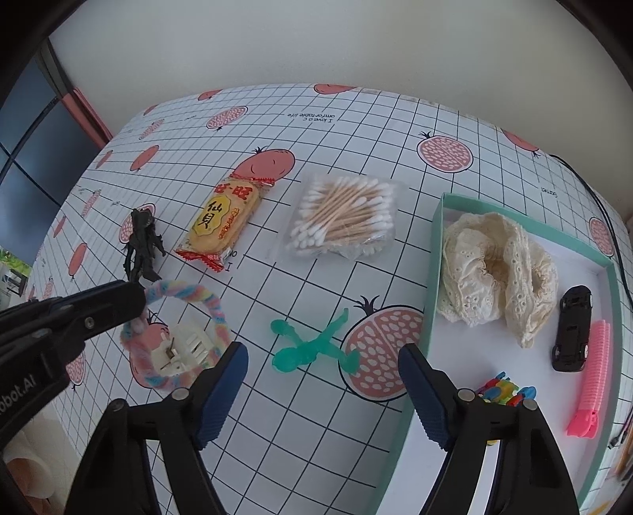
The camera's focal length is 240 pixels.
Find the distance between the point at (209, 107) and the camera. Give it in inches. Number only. 13.3
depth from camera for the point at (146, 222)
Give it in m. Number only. 0.210
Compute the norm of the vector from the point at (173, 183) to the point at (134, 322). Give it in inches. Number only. 9.1
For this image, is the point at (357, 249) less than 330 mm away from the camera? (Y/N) Y
